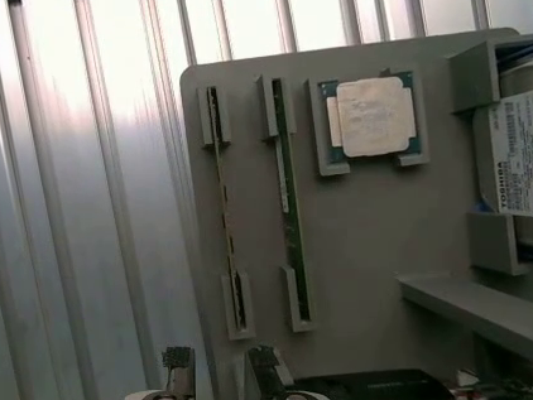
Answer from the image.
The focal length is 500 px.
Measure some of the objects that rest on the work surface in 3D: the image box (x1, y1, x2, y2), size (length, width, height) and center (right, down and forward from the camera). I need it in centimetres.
1. gray plastic holder: [466, 212, 532, 276]; [3.4, 1.2, 4.5]; [12.4, 2.4, 30.4] cm

